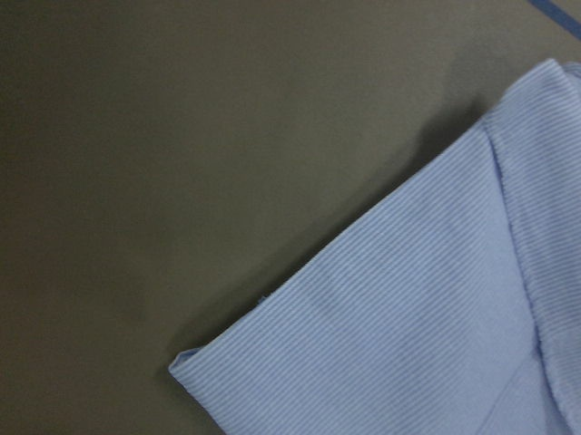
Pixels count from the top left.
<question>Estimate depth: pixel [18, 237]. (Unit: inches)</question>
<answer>7.7 in</answer>
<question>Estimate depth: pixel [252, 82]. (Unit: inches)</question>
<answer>8.5 in</answer>
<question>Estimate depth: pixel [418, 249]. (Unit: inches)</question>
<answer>8.4 in</answer>
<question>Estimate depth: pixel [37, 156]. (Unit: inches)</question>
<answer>7.8 in</answer>
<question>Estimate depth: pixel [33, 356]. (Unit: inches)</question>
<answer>7.8 in</answer>
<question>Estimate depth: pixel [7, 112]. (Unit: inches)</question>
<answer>7.7 in</answer>
